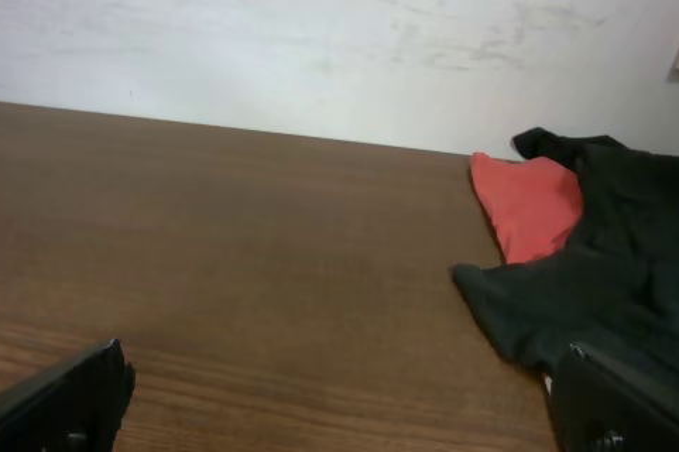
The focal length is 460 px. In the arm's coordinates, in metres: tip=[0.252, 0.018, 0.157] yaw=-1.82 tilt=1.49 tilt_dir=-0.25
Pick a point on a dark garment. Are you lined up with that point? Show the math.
Dark garment: at (659, 288)
Going straight down, the gripper lands: below the image
Offset right in the image ≈ 0.230 m
Offset up in the image ≈ 0.180 m
Image right, in the arm's axes = (cos(yaw), sin(yaw)) = (cos(-1.82), sin(-1.82)) = (-0.247, -0.969)
Image up, in the arm's axes = (-sin(yaw), cos(yaw)) = (0.969, -0.247)
Move = offset right × image right + offset up × image up = 0.230 × (-0.247, -0.969) + 0.180 × (0.969, -0.247) = (0.118, -0.267) m
New position = tip + move = (0.252, 0.018) + (0.118, -0.267) = (0.370, -0.249) m
Length of the move = √(0.118² + (-0.267)²) = 0.292 m
Lined up (within 0.02 m)? 0.292 ≥ 0.02, so no
